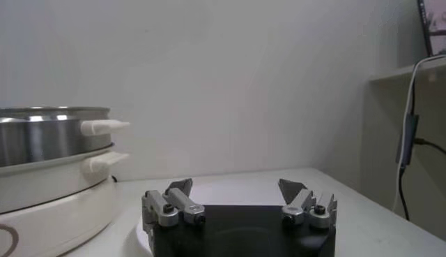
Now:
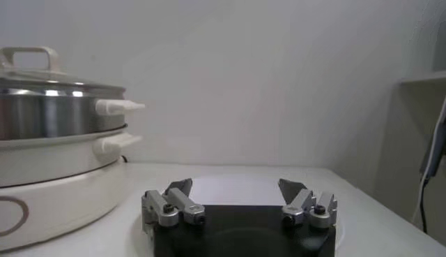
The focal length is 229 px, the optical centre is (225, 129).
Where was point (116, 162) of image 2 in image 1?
[105, 181]
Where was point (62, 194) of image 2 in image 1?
[52, 217]
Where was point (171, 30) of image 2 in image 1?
[150, 49]
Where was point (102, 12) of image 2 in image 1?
[81, 36]
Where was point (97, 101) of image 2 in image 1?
[82, 123]
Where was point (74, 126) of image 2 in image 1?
[61, 148]
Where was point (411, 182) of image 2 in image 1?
[392, 173]
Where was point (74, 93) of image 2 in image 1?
[58, 117]
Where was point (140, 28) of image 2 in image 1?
[120, 50]
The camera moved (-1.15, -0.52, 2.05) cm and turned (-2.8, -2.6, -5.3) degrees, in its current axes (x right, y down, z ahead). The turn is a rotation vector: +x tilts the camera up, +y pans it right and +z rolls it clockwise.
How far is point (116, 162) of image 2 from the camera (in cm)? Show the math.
Match in image 1: (105, 181)
Lens distortion: small
With the camera's turn undone = (105, 181) rotated by (2.8, 2.6, 5.3) degrees = (115, 158)
Disparity in y = 158 - 162 = -4 px, too small to triangulate
Depth by eye ≈ 40.8 cm
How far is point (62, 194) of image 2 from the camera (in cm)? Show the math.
Match in image 1: (52, 217)
Lens distortion: small
With the camera's turn undone = (52, 217) rotated by (2.8, 2.6, 5.3) degrees = (64, 187)
Disparity in y = 187 - 194 = -7 px, too small to triangulate
Depth by eye ≈ 31.5 cm
